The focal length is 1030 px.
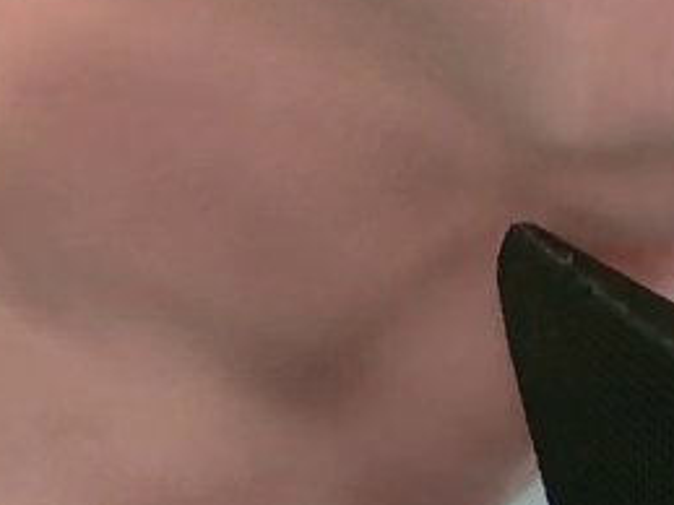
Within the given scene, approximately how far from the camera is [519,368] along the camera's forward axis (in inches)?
5.81

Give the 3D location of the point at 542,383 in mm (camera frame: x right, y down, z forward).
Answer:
(26, 16, 137)

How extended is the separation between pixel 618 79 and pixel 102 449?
103 mm

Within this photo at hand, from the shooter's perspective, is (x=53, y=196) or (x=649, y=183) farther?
(x=53, y=196)

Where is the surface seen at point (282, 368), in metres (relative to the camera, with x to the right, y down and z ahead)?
(-0.009, 0.018, 0.165)

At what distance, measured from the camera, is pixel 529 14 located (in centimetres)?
12.4

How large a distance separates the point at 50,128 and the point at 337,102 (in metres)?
0.04

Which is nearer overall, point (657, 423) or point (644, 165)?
point (657, 423)

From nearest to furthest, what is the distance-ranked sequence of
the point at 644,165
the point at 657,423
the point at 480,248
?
the point at 657,423 → the point at 644,165 → the point at 480,248

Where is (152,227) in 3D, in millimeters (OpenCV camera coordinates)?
(-29, -4, 157)

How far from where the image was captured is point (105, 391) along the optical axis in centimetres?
17.0

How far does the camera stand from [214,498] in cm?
17.4

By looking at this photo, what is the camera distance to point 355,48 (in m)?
0.14

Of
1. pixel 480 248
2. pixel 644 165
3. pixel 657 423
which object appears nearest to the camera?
pixel 657 423

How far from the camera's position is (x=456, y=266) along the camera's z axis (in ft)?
0.51

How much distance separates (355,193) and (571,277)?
0.124 feet

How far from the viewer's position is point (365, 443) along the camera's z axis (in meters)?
0.17

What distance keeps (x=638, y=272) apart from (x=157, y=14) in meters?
0.08

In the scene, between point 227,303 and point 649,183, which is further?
point 227,303

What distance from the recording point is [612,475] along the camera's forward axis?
0.377 ft

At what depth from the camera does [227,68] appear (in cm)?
14.6

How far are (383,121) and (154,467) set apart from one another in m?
0.07

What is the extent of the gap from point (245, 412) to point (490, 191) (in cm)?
5.3
